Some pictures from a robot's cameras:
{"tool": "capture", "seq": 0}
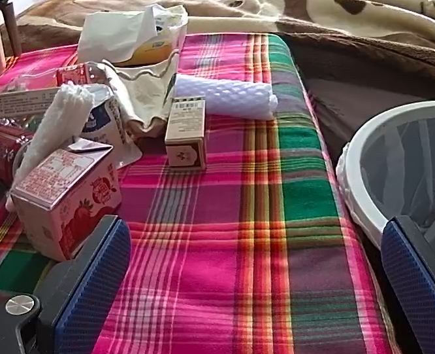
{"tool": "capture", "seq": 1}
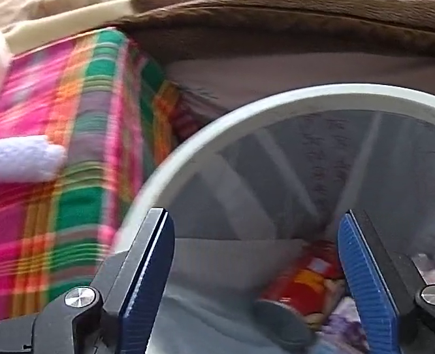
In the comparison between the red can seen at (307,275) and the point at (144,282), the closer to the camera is the point at (144,282).
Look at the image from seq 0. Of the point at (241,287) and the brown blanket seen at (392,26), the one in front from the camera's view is the point at (241,287).
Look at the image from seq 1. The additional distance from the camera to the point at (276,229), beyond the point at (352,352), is 3 in.
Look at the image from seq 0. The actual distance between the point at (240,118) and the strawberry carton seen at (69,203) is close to 8 in.
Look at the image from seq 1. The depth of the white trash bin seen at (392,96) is 10 in.
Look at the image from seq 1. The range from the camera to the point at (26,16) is 31 in.
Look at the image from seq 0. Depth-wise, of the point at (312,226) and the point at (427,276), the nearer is the point at (427,276).
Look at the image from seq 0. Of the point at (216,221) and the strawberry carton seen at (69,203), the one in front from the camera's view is the strawberry carton seen at (69,203).
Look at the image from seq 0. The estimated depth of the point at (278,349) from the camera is 7 in.
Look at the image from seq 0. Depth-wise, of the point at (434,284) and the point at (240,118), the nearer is the point at (434,284).
